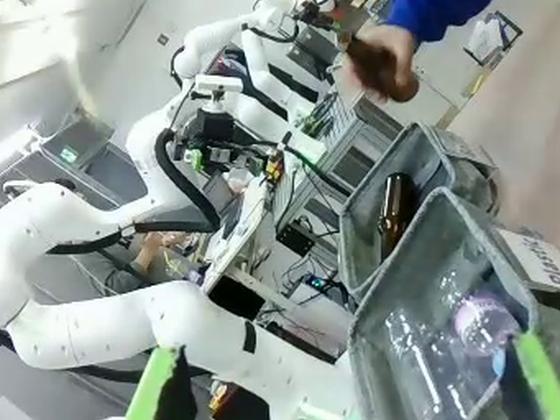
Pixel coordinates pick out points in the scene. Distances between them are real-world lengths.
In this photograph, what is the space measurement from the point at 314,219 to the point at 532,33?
1737 mm

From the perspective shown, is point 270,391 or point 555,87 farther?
point 270,391

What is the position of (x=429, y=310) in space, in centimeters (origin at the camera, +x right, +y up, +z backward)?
(16.2, -11.2, -62.6)

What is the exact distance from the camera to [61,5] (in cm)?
374.1

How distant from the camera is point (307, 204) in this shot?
253.0cm

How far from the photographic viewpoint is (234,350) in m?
0.96

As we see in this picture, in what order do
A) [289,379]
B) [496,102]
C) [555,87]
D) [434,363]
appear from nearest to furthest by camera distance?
[434,363], [555,87], [496,102], [289,379]

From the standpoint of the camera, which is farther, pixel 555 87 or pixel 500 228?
pixel 555 87

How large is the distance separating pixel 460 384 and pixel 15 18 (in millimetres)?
3443

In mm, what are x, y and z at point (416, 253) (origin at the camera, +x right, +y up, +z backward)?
(154, -50, -654)

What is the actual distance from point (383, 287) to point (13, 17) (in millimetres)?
3262

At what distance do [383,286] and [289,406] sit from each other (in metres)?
0.45

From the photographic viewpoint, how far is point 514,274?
0.43 metres

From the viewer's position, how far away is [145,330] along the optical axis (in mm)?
937

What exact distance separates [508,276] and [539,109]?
1.390ft

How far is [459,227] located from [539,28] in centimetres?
48.6

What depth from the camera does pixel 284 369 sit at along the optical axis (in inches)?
39.40

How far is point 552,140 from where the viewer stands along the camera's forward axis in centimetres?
69.3

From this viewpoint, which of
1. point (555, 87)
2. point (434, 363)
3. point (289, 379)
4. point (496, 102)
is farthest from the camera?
point (289, 379)

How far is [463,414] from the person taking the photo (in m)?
0.49

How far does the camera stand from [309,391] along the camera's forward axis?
3.300 feet

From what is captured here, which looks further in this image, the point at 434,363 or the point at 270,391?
the point at 270,391

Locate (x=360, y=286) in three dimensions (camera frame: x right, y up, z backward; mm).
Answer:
(112, -108, -821)
